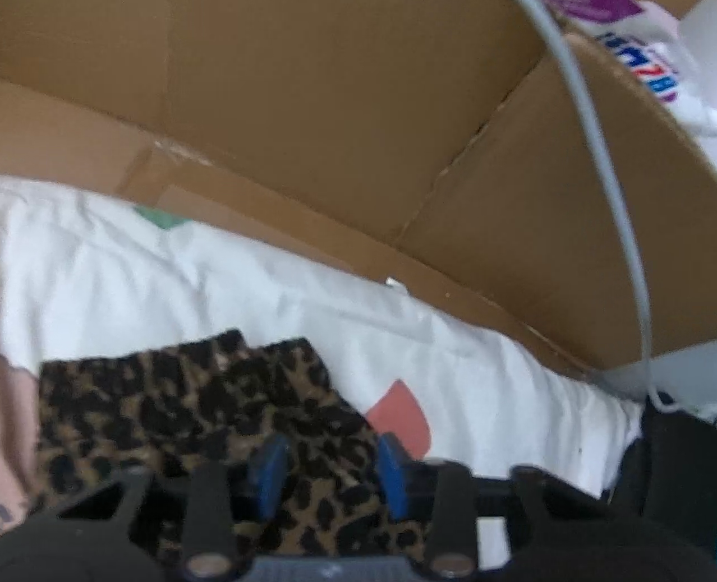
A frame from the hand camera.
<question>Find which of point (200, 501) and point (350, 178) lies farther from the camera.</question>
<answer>point (350, 178)</answer>
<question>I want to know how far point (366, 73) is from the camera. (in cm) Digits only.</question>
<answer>21.2</answer>
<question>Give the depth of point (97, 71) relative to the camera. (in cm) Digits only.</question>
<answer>26.6</answer>
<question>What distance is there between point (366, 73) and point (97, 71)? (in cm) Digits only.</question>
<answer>23.6</answer>
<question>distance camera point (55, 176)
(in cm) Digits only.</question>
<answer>24.3</answer>
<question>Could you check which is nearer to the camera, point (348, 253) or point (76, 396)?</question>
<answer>point (76, 396)</answer>
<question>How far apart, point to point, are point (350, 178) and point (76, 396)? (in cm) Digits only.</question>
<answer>21.4</answer>
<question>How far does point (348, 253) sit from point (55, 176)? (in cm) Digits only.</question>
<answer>23.1</answer>
